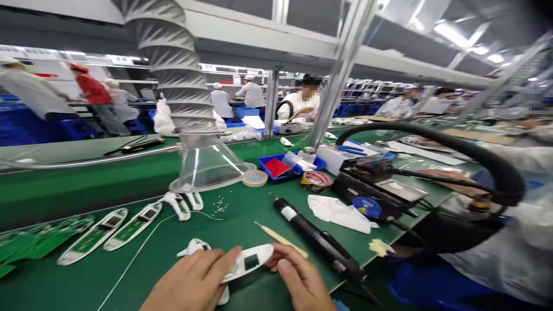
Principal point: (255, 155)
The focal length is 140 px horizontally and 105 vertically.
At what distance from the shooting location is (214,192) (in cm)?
39.6

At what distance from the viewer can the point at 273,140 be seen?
95.2 cm

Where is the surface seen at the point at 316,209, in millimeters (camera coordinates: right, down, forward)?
(156, 182, 343)

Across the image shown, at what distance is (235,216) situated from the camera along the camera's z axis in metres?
0.324

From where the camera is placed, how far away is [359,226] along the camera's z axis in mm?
303

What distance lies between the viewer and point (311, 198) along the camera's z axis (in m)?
0.370

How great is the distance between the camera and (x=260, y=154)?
0.923 m

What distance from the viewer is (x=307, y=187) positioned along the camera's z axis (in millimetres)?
409

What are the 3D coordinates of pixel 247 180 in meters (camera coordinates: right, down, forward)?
(-0.024, 0.104, 0.434)

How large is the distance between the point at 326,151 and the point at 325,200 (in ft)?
0.765

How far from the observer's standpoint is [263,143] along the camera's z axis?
88.2 cm

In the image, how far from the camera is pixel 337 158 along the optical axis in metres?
0.463

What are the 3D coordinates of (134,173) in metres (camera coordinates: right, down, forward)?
(-0.376, 0.074, 0.420)

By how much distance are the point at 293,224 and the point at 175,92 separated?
402 millimetres
